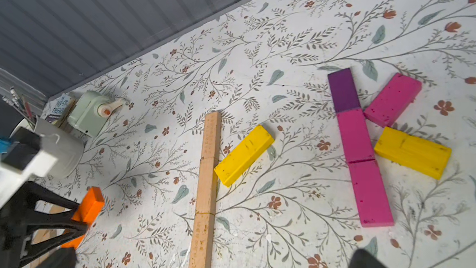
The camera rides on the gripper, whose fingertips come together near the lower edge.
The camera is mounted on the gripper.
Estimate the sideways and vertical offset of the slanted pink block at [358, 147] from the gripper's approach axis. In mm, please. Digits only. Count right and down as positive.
(+162, +88)
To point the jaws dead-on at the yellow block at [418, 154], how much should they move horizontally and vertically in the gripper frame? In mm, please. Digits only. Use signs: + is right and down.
(+205, +75)
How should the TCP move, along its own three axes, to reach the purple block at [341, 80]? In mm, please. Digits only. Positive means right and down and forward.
(+166, +44, +278)
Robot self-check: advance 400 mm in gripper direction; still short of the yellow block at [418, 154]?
no
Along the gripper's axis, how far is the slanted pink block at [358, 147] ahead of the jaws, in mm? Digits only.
199
